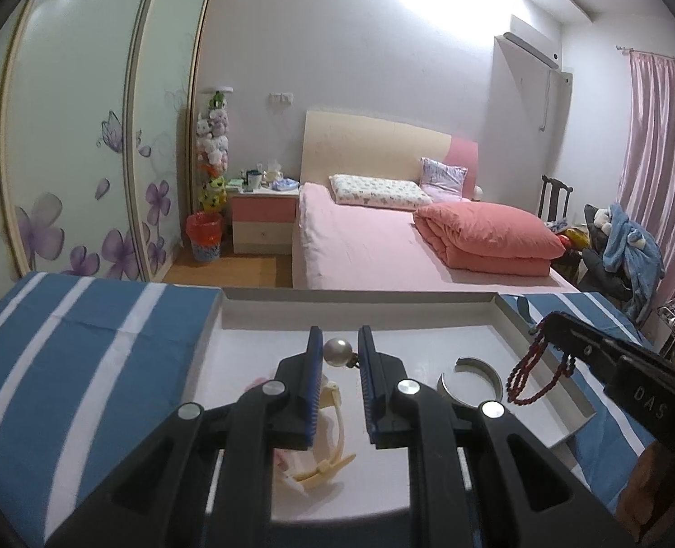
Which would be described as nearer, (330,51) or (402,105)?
(330,51)

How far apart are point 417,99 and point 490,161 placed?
91.7 cm

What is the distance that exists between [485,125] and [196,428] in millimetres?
2722

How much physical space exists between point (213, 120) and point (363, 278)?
1.497 metres

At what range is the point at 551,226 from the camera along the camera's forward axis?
1.850 metres

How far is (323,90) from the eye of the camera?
5.647 ft

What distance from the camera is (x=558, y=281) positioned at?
114.3 centimetres

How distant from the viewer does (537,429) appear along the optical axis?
6.72 inches

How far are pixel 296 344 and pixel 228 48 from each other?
223.0cm

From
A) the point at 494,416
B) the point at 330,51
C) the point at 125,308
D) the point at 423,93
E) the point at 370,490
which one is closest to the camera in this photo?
the point at 494,416

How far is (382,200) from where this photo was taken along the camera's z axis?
1.687 m

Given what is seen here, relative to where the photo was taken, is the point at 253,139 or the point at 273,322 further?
the point at 253,139

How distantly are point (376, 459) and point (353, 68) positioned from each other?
2236 millimetres

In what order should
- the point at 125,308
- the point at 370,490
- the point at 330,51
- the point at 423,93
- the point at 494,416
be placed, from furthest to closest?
the point at 423,93 > the point at 330,51 > the point at 125,308 > the point at 370,490 > the point at 494,416

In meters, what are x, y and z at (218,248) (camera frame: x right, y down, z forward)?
(-0.826, -0.174, 1.808)

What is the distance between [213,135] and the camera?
1592mm

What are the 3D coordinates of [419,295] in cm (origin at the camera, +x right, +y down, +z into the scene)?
(9.1, 2.4, 29.7)

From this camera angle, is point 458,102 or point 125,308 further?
point 458,102

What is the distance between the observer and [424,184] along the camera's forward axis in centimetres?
199.7

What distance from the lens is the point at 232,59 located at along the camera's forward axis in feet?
4.856

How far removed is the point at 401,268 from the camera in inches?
42.88

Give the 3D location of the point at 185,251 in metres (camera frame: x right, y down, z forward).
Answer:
(-1.137, -0.161, 1.846)

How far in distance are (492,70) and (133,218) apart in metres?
2.960
